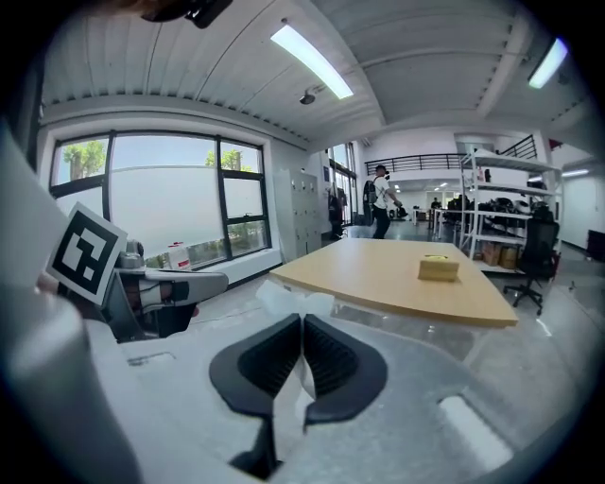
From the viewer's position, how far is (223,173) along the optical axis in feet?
6.811

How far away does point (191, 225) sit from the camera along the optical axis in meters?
1.821

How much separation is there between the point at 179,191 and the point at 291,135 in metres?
2.504

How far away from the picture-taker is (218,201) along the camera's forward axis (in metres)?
2.116

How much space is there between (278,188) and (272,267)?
4.954 feet

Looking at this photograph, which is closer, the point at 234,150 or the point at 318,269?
the point at 318,269

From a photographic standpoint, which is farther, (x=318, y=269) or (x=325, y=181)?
(x=325, y=181)

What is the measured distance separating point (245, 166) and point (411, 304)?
119.94 inches

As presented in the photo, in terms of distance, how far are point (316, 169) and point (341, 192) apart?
38.05 inches

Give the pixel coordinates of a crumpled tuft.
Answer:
(295, 302)

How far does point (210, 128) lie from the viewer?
5.222 feet

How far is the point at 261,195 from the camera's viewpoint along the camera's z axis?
275.8 centimetres

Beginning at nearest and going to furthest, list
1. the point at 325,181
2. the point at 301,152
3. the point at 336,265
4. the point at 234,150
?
the point at 336,265 → the point at 234,150 → the point at 301,152 → the point at 325,181

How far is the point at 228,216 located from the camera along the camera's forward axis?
2.279m

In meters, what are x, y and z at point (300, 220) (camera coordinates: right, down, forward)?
(-0.073, -0.486, 2.617)

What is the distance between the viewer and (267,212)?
2.864 m

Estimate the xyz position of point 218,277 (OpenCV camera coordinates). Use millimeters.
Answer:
(-104, 37, 159)

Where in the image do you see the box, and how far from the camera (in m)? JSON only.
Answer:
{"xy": [437, 267], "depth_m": 0.433}

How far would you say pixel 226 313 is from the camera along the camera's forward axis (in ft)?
5.175
